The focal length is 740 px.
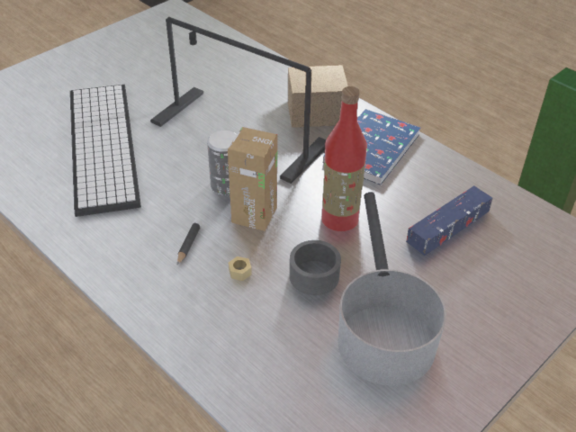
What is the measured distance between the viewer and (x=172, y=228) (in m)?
1.456

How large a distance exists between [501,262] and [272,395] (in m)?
0.519

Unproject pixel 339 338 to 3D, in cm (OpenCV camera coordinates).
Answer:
(8.6, 20.3, 123.1)

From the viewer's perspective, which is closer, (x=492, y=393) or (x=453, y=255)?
(x=492, y=393)

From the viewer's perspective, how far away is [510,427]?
7.197 ft

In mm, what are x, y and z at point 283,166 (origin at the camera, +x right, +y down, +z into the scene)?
(-9, -105, 1596)

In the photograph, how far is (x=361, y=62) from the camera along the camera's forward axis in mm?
3626

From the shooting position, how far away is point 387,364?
1159mm

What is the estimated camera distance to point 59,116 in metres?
1.716

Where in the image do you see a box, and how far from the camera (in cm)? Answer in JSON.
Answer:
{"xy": [448, 220], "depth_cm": 142.8}

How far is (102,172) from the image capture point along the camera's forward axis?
60.98 inches

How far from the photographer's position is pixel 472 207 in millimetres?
1454

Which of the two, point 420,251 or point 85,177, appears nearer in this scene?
point 420,251

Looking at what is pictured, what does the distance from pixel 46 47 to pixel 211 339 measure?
284.8 cm

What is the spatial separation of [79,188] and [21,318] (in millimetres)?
1128

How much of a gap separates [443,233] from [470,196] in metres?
0.118

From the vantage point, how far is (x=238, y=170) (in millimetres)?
1368

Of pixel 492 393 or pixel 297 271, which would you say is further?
pixel 297 271
